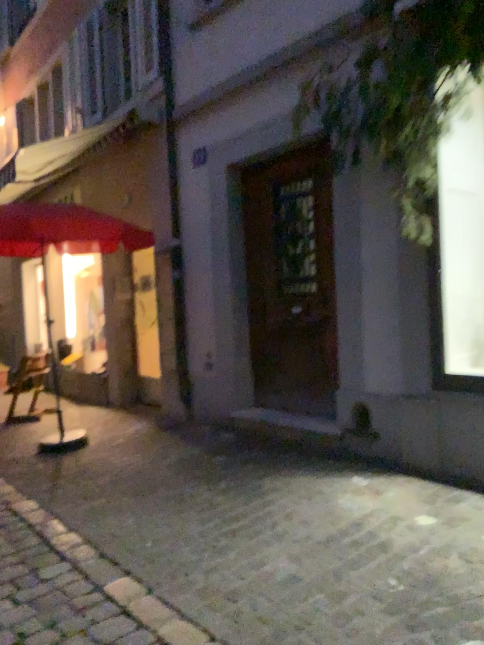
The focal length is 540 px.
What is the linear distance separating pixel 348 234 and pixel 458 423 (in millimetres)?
1461

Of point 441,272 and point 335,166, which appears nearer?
point 441,272

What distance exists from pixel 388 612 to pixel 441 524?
772mm

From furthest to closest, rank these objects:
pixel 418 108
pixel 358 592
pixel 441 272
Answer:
pixel 441 272
pixel 418 108
pixel 358 592

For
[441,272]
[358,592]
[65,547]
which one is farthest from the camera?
[441,272]

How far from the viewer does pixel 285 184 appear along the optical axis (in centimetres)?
460

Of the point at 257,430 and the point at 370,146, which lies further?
the point at 257,430

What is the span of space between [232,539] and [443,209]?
2.52 metres

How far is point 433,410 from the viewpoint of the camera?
340 centimetres

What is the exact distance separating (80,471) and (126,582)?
1.70 meters

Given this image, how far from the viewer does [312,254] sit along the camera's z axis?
439cm

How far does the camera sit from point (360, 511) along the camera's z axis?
293 cm

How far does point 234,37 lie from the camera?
4.72 meters

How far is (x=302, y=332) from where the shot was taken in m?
4.53

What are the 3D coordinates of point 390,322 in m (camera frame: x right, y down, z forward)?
(1.00, 0.05, 3.61)

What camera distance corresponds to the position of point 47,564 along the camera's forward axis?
2.69 meters

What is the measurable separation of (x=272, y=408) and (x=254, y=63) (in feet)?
9.51

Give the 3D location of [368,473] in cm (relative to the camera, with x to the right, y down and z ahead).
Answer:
(82, 102, 348)

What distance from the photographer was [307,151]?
4.41m

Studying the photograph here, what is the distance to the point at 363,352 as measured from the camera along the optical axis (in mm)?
3791

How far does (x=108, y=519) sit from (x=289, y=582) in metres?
1.26

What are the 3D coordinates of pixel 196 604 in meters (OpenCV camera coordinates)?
(-0.18, 1.20, 2.24)

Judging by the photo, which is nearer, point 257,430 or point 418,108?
point 418,108
